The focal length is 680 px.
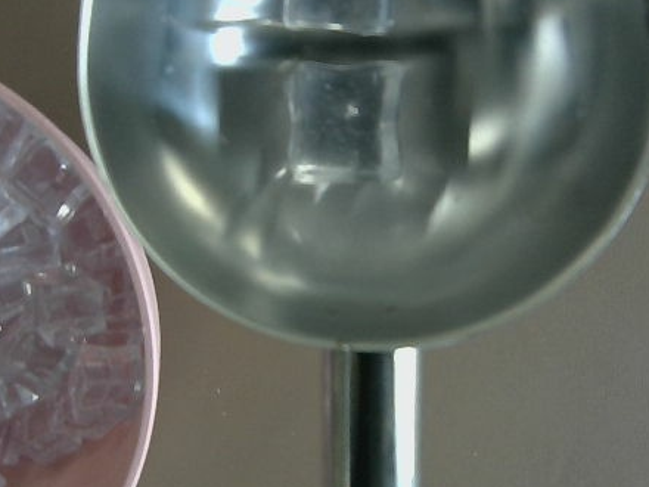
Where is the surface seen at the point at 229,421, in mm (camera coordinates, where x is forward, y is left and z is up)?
(312, 43, -81)

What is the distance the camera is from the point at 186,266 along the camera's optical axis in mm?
113

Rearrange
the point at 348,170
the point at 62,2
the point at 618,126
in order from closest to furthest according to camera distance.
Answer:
1. the point at 348,170
2. the point at 618,126
3. the point at 62,2

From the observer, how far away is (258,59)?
118 mm

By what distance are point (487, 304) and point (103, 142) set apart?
7.1 centimetres

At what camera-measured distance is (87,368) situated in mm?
252

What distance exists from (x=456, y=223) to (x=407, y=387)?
0.041m

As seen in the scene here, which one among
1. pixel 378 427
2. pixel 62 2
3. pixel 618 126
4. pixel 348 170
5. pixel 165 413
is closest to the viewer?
pixel 378 427

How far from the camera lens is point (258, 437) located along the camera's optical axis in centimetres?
31.3

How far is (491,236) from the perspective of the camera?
0.124 metres

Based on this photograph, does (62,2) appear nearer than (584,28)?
No

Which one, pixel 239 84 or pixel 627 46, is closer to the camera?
pixel 239 84

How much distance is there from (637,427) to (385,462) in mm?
257

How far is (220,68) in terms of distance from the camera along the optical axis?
0.390ft

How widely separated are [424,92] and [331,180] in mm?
24

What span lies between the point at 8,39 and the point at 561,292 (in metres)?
0.261

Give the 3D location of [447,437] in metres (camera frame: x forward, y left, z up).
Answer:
(0.309, -0.055, -0.087)

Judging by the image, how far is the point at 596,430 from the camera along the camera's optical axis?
12.05 inches

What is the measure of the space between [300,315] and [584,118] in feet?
0.212

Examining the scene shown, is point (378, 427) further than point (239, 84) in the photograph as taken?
No

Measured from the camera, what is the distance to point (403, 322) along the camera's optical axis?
0.333 ft

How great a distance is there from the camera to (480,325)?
12.5 cm

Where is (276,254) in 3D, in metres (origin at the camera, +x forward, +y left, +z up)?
(0.114, 0.008, -0.002)
